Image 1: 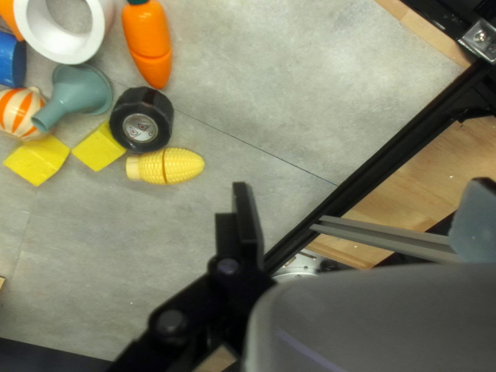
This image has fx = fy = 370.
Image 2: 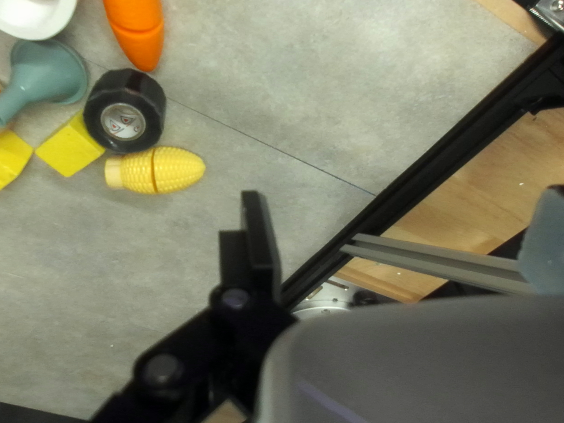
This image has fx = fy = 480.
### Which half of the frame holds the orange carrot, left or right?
Left

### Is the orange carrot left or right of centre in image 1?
Left

